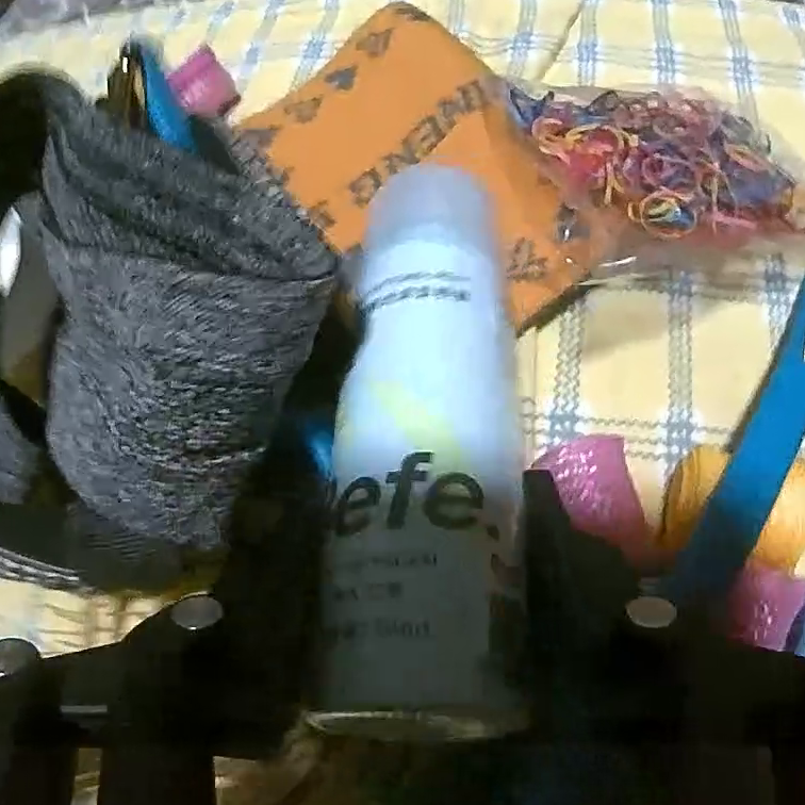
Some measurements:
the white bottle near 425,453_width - 0.032m.
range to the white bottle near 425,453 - 0.098m.
